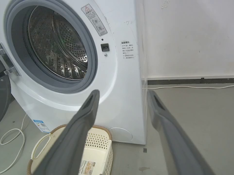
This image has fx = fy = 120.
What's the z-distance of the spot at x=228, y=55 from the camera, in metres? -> It's about 0.71 m away.
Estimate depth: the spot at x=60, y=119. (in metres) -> Roughly 0.58 m from the viewpoint.
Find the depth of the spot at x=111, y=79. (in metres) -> The depth is 0.39 m.
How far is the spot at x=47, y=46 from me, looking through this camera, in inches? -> The spot at x=47, y=46 sits about 20 in away.
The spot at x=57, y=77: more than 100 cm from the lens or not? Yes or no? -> No.
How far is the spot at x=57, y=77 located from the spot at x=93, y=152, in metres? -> The distance is about 0.40 m.
